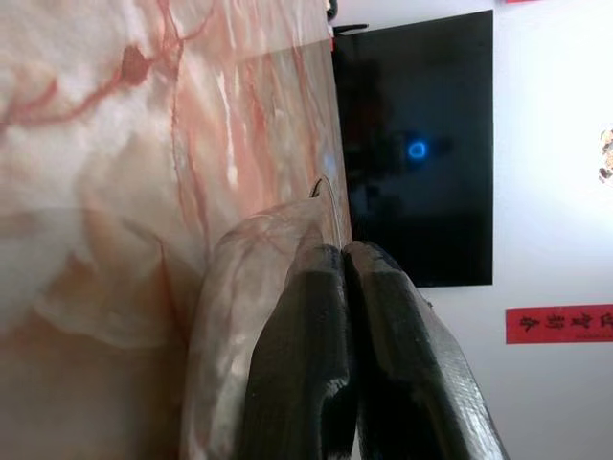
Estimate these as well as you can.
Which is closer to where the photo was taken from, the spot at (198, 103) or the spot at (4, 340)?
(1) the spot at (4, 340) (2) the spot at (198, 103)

1

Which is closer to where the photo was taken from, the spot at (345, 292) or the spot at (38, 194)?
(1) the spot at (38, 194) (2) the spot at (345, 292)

2

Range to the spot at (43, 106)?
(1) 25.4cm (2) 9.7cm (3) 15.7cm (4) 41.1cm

2

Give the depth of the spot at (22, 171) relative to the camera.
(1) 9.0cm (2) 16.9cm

1

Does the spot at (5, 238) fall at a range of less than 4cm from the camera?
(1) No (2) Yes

1

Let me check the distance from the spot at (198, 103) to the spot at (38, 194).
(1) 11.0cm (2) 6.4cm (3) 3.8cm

1

